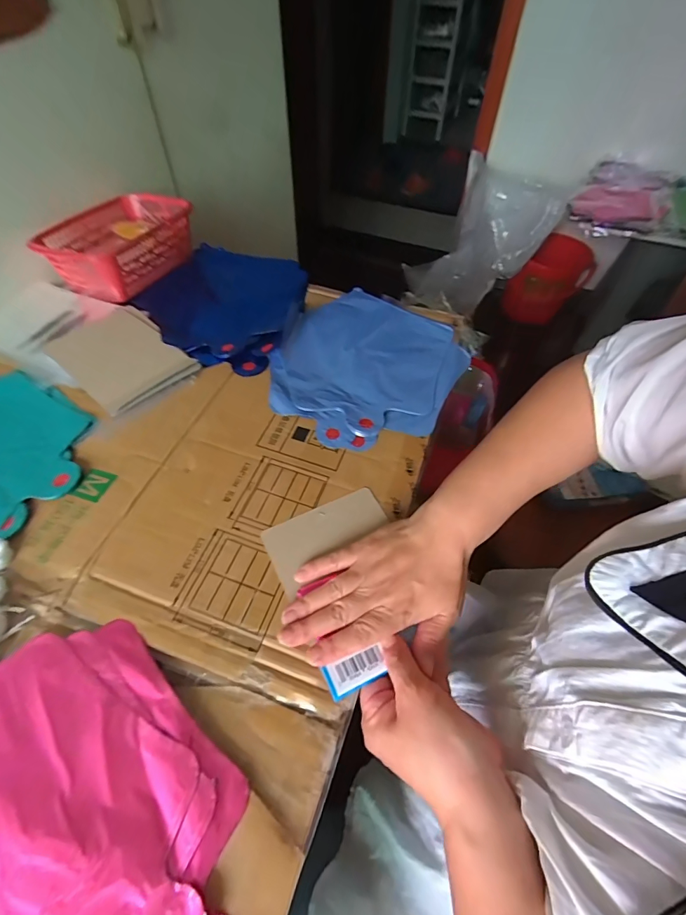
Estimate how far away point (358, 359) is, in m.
0.50
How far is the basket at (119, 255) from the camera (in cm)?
60.4
